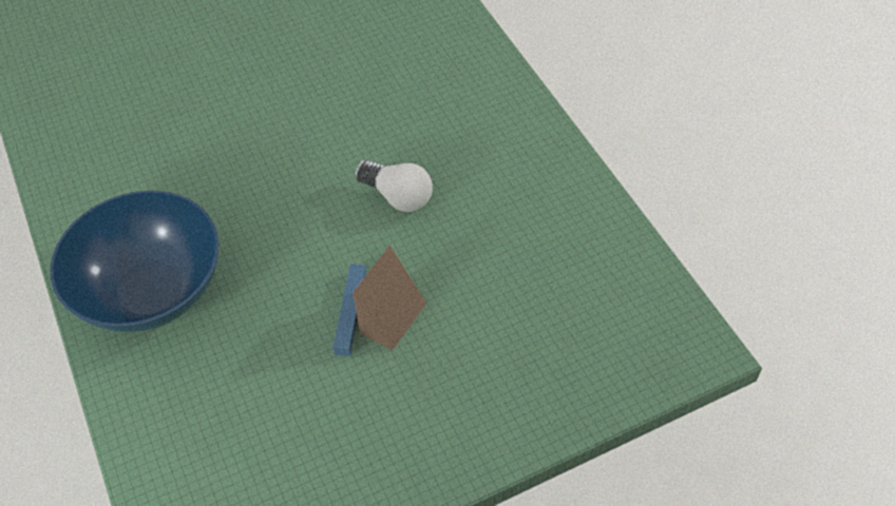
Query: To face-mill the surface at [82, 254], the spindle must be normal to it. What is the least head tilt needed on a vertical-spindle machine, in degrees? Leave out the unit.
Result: 59
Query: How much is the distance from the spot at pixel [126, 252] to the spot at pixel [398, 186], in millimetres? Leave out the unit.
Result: 290
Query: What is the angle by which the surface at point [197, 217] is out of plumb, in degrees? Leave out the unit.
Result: 19
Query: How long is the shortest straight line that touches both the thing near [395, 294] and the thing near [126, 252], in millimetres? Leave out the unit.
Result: 143
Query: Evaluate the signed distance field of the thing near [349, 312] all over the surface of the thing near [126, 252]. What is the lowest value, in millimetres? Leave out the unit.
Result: 127
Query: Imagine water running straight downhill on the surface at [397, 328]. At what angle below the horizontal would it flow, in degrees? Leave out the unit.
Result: 63
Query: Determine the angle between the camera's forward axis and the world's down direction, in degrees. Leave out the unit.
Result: 36
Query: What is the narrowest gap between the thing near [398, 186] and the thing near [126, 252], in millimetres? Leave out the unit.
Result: 160
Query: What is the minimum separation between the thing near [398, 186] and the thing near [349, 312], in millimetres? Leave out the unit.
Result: 76
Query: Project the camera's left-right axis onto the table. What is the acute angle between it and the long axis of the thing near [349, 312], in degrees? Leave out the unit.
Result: 83
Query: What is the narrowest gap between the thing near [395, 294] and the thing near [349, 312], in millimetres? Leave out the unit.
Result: 6
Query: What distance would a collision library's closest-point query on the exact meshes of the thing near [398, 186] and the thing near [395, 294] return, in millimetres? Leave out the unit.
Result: 85
